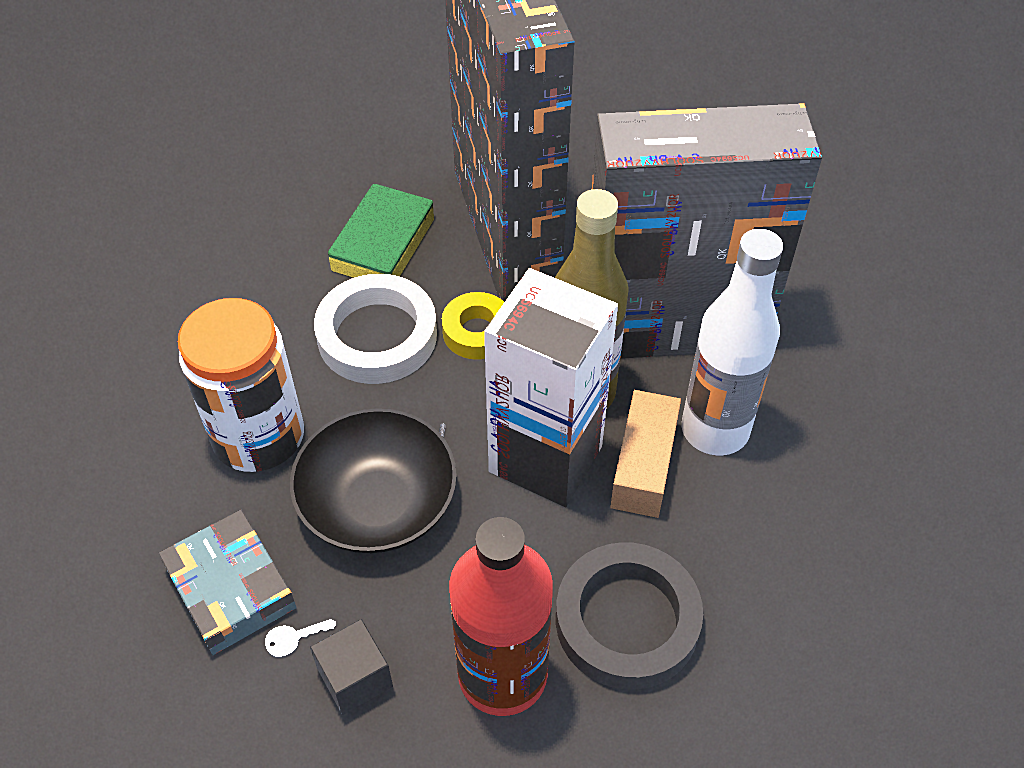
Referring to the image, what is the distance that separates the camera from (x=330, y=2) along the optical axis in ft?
4.485

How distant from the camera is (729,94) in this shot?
1270mm

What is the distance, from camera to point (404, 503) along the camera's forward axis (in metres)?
0.964

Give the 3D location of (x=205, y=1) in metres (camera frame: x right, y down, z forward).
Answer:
(-0.360, -0.449, 1.368)

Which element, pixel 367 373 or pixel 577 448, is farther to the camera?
pixel 367 373

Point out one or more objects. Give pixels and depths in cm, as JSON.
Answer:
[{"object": "key", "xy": [292, 637], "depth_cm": 89.5}]

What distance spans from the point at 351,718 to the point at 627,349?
40.1 centimetres

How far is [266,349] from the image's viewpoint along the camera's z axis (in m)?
0.885

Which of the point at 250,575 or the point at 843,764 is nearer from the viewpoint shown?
the point at 843,764

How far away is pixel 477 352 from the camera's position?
1.048 m

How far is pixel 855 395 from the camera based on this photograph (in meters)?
1.033

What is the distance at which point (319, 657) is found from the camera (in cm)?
84.4

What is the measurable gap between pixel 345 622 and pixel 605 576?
20.7 cm

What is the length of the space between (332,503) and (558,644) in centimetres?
22.1

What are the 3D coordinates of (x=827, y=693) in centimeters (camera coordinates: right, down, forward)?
(23.6, 23.1, 87.2)

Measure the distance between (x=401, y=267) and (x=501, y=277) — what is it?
0.361 ft

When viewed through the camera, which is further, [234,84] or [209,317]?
[234,84]

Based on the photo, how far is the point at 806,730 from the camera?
85.5 cm
